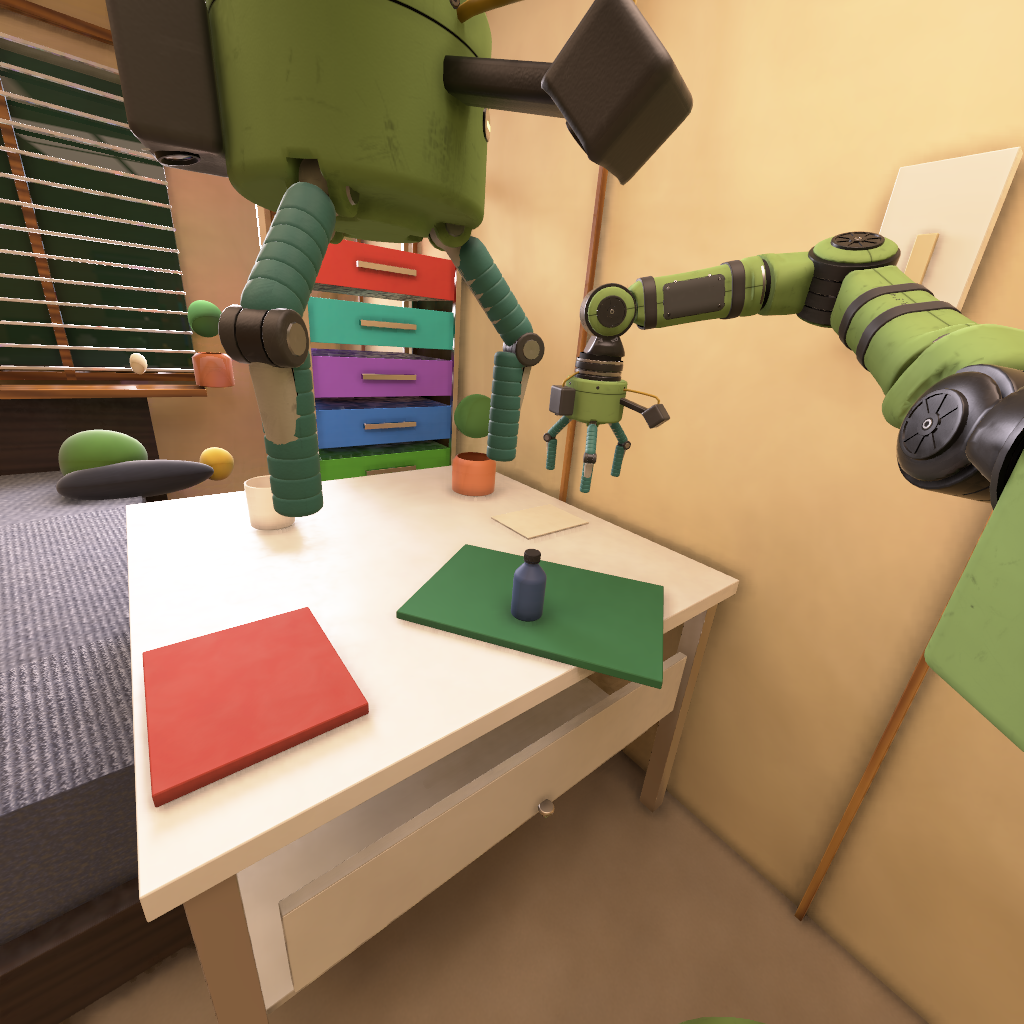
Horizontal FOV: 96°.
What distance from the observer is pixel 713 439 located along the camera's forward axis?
103.3cm

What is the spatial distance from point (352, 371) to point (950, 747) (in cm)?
173.3

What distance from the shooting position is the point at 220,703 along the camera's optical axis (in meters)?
0.56

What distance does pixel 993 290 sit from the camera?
0.67 metres

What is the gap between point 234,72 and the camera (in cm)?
12.0

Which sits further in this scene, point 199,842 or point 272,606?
point 272,606

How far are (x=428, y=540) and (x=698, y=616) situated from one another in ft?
2.12

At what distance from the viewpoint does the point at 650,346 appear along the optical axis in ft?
3.67

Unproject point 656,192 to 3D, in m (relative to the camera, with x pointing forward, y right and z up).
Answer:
(1.041, 0.330, 0.730)

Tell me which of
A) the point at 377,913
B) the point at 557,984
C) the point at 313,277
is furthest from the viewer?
the point at 557,984

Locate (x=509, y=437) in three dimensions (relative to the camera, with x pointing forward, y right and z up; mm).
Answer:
(207, -1, 34)

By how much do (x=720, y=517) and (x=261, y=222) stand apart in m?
1.76

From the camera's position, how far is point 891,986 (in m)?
0.93

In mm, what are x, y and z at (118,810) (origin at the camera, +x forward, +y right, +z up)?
(761, -658, -499)

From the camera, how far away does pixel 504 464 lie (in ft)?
5.46

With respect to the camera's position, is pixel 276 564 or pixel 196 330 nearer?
pixel 276 564

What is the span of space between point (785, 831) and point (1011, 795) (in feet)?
1.49

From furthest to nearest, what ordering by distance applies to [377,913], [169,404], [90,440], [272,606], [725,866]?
[169,404]
[90,440]
[725,866]
[272,606]
[377,913]

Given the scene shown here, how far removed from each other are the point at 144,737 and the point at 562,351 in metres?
1.24

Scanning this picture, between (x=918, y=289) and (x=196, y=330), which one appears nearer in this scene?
(x=918, y=289)

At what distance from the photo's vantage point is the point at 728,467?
1.02m

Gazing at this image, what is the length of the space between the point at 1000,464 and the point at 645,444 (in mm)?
910

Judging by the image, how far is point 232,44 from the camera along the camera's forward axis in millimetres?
118
